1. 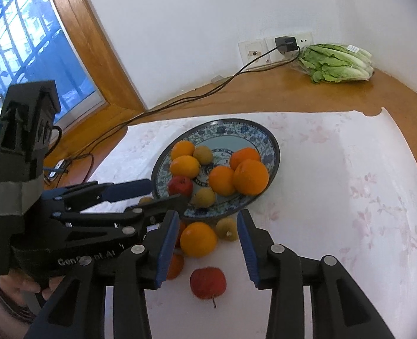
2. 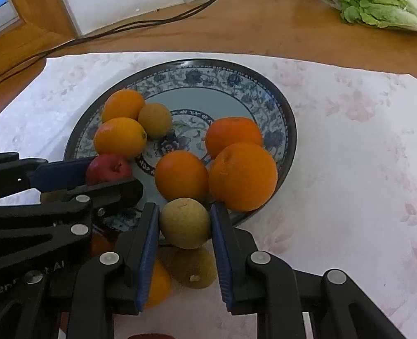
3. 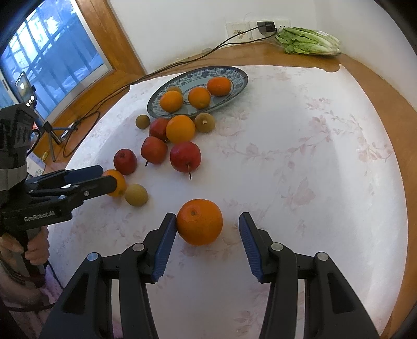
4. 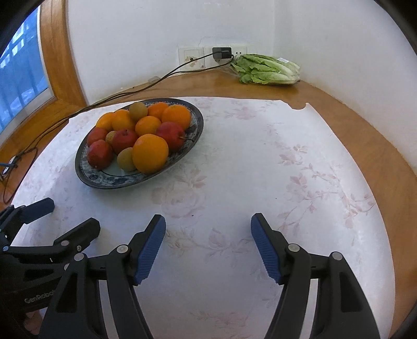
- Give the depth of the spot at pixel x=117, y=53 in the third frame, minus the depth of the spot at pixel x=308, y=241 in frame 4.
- 269 millimeters.
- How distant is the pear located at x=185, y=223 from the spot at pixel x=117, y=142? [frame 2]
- 84 millimeters.
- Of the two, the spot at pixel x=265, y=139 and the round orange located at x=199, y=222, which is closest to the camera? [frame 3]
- The round orange located at x=199, y=222.
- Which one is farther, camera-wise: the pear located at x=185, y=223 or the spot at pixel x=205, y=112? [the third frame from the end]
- The spot at pixel x=205, y=112.
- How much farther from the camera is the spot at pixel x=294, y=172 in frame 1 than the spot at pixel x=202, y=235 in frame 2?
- 86 millimeters.
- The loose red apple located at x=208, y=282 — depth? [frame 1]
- 128 millimeters.
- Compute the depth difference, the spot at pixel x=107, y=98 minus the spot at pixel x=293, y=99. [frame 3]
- 285 millimeters.
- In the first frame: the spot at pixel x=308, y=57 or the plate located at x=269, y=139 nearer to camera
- The plate located at x=269, y=139.
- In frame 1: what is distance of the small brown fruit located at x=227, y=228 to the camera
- 163 millimeters.
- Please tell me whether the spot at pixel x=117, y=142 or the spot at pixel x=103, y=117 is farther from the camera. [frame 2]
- The spot at pixel x=103, y=117.
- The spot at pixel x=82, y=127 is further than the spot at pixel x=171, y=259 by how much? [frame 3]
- 300 millimeters.
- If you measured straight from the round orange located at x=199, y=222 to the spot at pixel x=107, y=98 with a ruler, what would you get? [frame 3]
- 619 millimeters.
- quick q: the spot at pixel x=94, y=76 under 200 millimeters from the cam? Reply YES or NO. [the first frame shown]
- NO.
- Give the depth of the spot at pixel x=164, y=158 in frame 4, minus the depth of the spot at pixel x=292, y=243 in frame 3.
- 30 millimeters.
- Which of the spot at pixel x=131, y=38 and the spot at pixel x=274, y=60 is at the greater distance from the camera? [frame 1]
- The spot at pixel x=274, y=60.
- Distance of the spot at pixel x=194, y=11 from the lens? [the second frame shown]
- 367 millimeters.
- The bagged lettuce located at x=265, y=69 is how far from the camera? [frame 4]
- 349 millimeters.
